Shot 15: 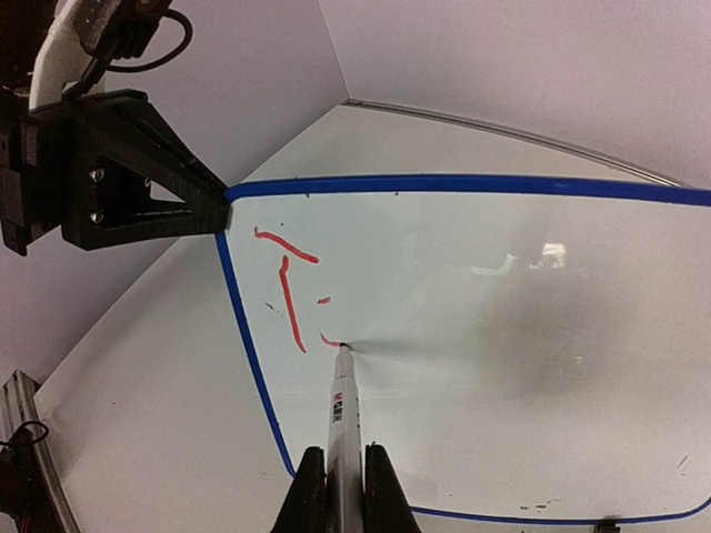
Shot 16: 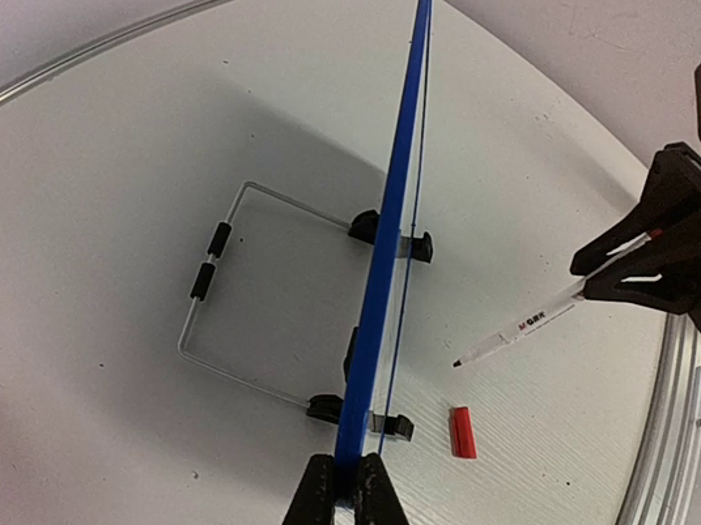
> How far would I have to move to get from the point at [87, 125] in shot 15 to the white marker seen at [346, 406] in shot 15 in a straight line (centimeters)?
15.1 cm
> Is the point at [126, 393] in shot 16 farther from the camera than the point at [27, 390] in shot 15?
no
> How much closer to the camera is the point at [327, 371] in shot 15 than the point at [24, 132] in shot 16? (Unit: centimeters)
14.1 cm
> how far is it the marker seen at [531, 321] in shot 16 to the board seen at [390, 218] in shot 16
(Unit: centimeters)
13.8 cm
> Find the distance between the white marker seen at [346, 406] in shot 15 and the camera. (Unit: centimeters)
12.2 cm
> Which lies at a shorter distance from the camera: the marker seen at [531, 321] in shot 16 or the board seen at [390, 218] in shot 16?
the board
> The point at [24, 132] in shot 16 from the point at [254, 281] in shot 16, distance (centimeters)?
26.2 cm
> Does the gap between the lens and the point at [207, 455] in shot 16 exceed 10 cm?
yes
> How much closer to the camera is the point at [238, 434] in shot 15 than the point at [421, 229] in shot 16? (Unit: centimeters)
9.7 cm
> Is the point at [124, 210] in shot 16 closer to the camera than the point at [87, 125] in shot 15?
no
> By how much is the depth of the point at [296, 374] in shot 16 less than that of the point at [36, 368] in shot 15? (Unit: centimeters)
11.6 cm
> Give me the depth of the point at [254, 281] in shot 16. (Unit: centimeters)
33.2 cm
